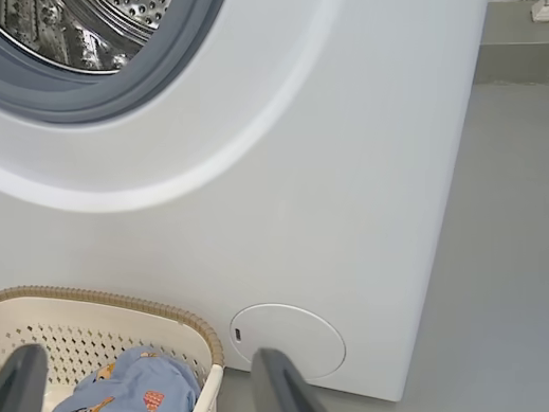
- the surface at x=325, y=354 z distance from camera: 481 millimetres.
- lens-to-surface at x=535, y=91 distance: 1049 millimetres.
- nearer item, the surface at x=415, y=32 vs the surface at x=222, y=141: The surface at x=415, y=32.
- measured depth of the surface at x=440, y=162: 356 millimetres.
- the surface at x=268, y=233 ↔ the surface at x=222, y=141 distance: 79 millimetres.
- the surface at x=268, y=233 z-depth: 419 millimetres.
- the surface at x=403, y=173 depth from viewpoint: 365 millimetres.
